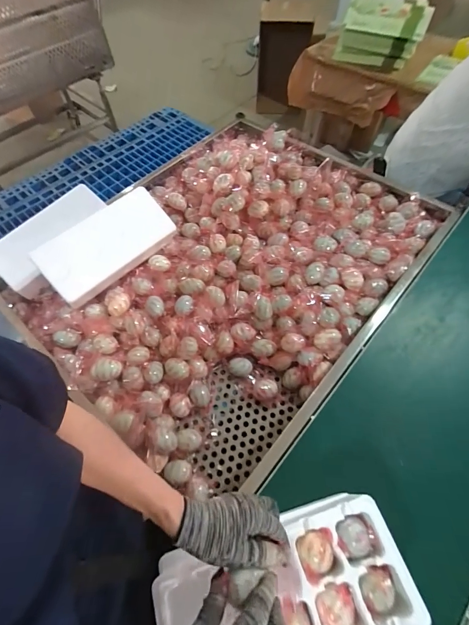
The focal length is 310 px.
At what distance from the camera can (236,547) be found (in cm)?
34.2

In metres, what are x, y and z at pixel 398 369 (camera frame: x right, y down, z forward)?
(0.316, 0.109, 0.619)

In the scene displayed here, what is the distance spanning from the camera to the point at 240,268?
2.740 ft

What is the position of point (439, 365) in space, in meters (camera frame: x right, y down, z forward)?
(0.393, 0.100, 0.618)

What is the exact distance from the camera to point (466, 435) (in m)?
0.562

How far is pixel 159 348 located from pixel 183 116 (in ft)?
3.748

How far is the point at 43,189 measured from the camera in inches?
46.59

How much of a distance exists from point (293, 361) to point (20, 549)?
0.583m

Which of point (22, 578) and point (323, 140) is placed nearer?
point (22, 578)

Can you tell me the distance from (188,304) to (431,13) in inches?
49.38

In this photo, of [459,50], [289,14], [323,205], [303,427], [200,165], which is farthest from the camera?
[289,14]

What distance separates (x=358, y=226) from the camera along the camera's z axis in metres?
0.844

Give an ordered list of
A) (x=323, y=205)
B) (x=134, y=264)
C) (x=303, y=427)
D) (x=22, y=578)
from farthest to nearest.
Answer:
(x=323, y=205) > (x=134, y=264) > (x=303, y=427) > (x=22, y=578)

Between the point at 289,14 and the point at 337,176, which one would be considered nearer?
the point at 337,176

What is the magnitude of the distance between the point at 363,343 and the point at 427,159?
2.180 feet

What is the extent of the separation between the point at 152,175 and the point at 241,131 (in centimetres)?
36.0

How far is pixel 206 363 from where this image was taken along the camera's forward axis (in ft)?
2.506

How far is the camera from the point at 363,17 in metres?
1.050

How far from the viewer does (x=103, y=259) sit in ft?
2.280

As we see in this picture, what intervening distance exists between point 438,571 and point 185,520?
39.9 centimetres

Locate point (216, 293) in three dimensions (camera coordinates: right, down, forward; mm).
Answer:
(-46, -48, 765)

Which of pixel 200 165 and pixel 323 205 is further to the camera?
pixel 200 165

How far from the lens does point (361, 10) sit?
1022 millimetres
